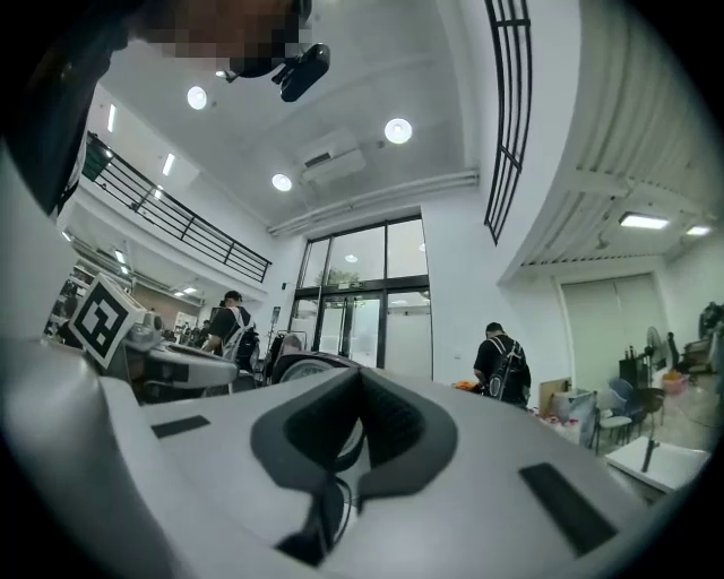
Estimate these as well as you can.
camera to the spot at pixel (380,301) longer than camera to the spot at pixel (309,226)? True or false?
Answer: False
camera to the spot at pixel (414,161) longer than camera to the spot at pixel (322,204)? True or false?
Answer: False
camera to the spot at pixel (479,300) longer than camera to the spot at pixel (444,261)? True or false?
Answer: False
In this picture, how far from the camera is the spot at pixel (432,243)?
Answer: 10.6 feet
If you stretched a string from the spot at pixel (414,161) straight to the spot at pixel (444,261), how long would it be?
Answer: 7.8 feet
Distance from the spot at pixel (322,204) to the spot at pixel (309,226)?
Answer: 2.6 feet
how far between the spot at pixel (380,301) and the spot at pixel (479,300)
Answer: 6.1 feet
